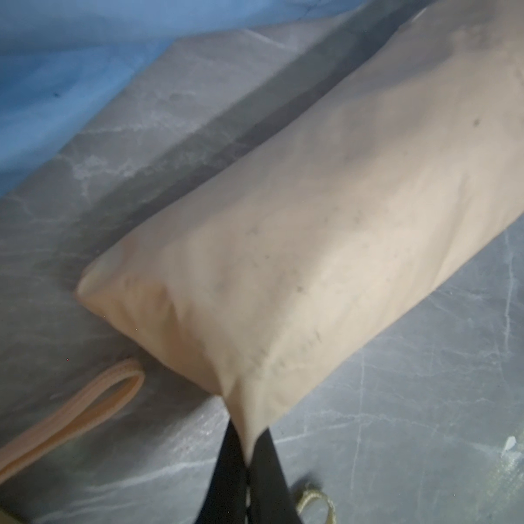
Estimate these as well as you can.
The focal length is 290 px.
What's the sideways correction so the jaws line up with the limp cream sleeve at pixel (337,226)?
right: 2.4 centimeters
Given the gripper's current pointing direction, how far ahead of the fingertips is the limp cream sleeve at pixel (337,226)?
1.2 centimeters
